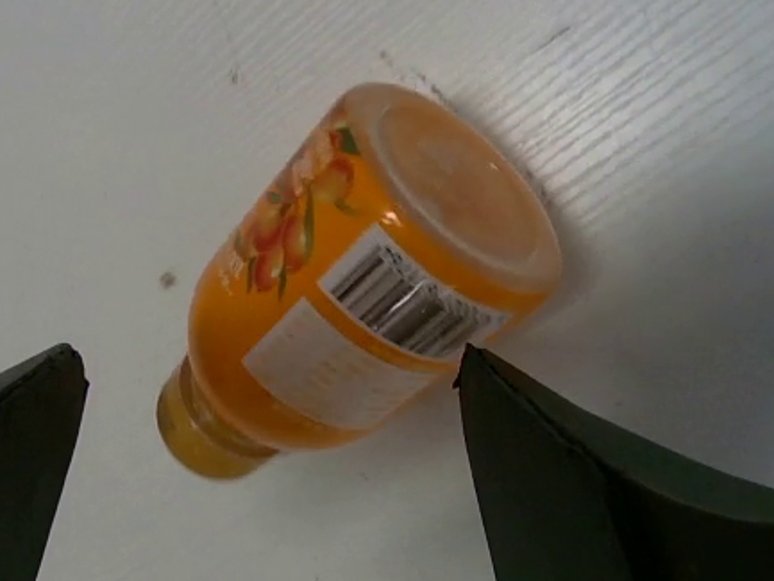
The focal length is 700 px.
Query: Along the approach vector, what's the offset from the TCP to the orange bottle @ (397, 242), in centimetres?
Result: approximately 0.9 cm
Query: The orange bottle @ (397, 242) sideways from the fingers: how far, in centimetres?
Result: 2.5 cm right
